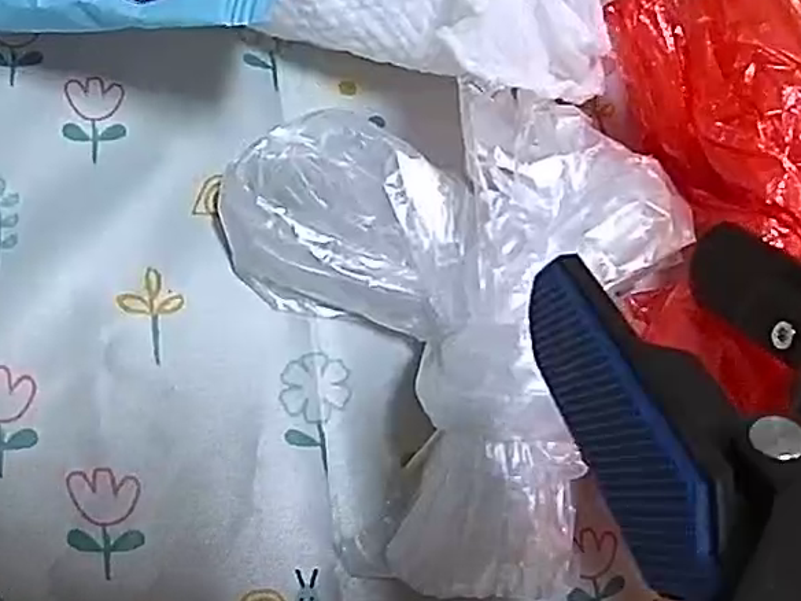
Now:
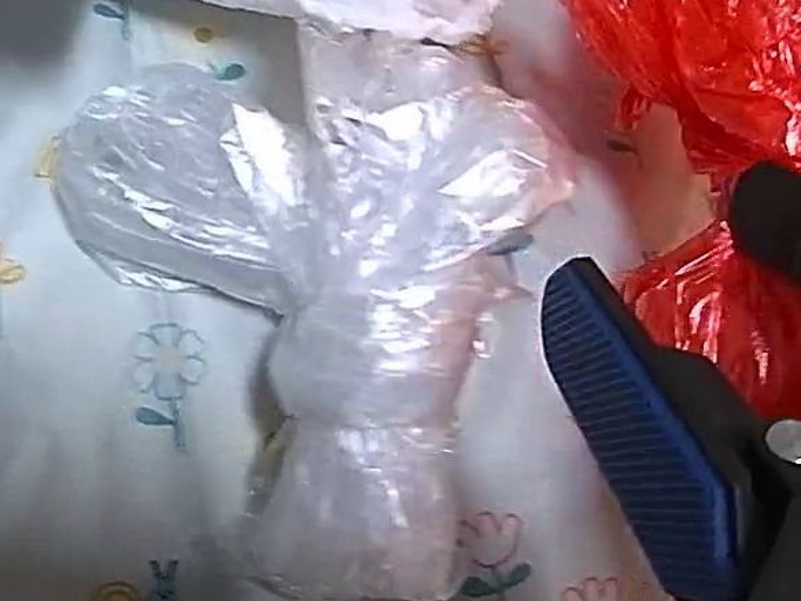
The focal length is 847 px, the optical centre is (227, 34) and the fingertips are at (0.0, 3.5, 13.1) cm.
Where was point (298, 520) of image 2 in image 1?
[437, 526]
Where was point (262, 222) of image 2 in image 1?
[415, 258]
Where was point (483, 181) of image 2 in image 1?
[617, 228]
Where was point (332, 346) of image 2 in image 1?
[486, 367]
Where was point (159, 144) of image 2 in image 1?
[328, 184]
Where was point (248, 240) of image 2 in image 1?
[401, 274]
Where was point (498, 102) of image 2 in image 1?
[627, 158]
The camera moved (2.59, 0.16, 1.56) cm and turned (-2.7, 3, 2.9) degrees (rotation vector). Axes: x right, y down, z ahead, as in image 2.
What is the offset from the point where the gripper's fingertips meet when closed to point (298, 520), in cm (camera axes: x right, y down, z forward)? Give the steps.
Same point in image 1: (437, 526)
Lens distortion: too large to triangulate
Depth by eye ≈ 12.8 cm
Right of the camera ≈ 1.2 cm
Down from the camera ≈ 8.4 cm
From the fingertips = (right, down, depth) - fingertips = (1.2, 8.4, 12.8) - (0.0, 3.5, 13.1) = (1.2, 4.9, -0.3) cm
Between the fingers? no
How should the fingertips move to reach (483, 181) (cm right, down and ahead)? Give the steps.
Same point in image 1: (617, 228)
Lens distortion: too large to triangulate
Depth by eye ≈ 14.2 cm
Right of the camera ≈ 4.5 cm
Down from the camera ≈ 2.6 cm
From the fingertips = (right, down, depth) - fingertips = (4.5, 2.6, 14.2) - (0.0, 3.5, 13.1) = (4.5, -0.9, 1.1) cm
Between the fingers? maybe
